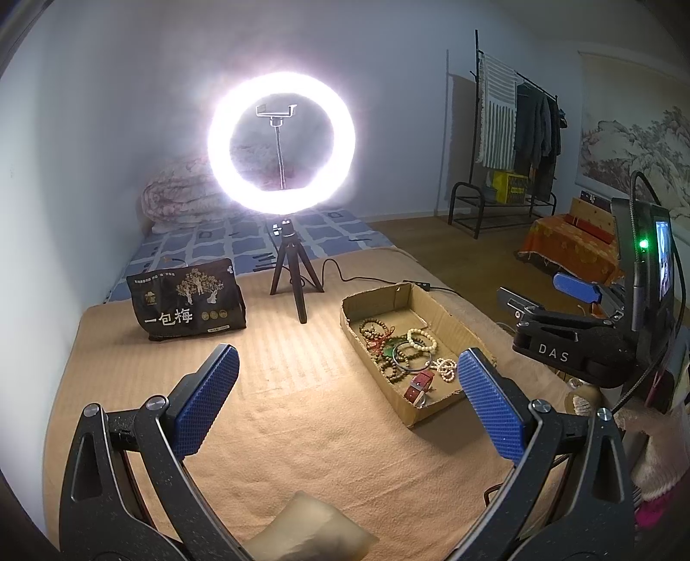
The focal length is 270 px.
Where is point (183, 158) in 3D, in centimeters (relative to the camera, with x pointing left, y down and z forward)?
(78.0, -54.8, 101.9)

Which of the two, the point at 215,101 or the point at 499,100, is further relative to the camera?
the point at 499,100

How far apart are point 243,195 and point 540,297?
145.7 cm

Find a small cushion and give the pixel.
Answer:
(311,531)

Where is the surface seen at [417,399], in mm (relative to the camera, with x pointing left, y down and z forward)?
(-101, 180, 336)

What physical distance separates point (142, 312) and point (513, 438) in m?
0.59

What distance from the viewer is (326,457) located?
287mm

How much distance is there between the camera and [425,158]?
2.00 meters

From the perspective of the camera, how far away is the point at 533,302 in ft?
0.53

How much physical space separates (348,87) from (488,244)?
1.51m

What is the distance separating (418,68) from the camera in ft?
5.19

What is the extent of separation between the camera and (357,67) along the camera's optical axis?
1442mm

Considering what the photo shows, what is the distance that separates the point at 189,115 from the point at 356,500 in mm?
1809

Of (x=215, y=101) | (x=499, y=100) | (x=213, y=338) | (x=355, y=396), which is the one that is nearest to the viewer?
(x=355, y=396)

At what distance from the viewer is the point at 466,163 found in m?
2.17

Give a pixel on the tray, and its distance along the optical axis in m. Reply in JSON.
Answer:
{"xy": [436, 315], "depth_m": 0.489}

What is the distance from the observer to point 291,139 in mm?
1542

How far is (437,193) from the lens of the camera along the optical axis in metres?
2.21

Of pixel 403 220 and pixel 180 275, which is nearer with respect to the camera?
pixel 180 275
